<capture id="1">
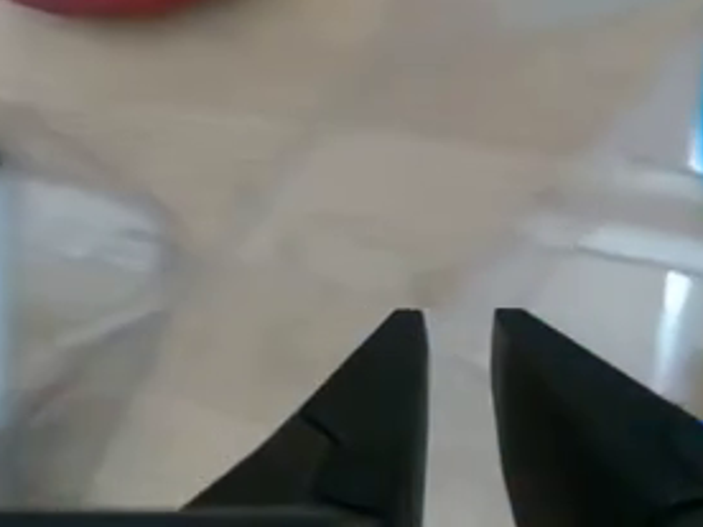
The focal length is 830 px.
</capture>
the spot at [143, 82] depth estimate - 30.5 cm
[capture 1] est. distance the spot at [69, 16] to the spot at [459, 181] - 17.4 cm
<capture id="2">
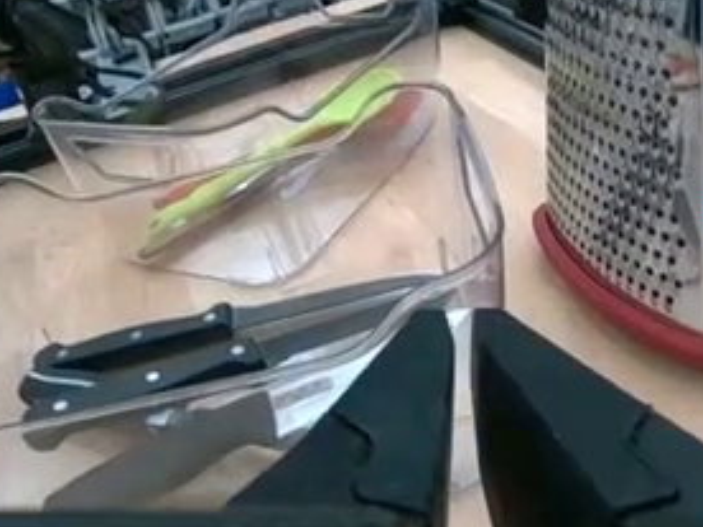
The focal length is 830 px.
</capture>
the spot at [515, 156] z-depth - 53.0 cm
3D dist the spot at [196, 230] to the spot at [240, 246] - 4.2 cm
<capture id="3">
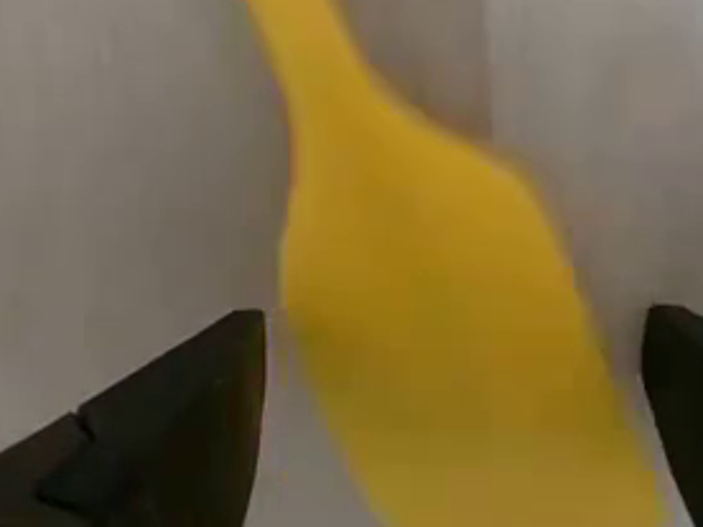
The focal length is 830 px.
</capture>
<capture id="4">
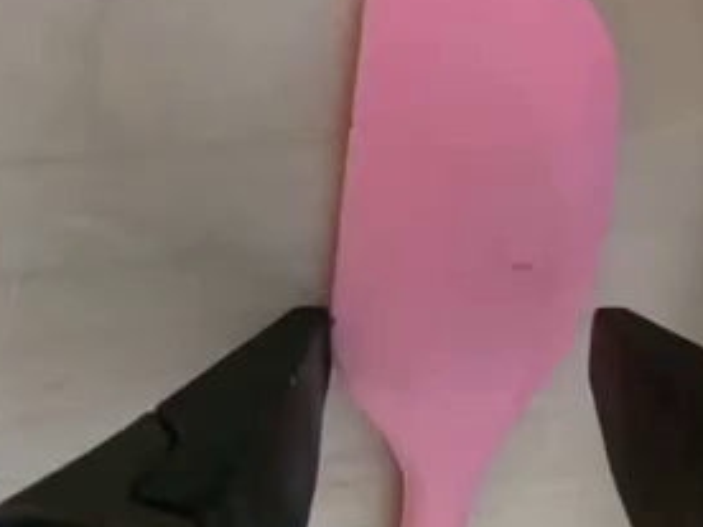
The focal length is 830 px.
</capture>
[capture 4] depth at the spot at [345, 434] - 10.9 cm
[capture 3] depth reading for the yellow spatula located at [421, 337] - 11.4 cm
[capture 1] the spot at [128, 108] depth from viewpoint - 30.8 cm
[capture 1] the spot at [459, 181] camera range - 23.1 cm
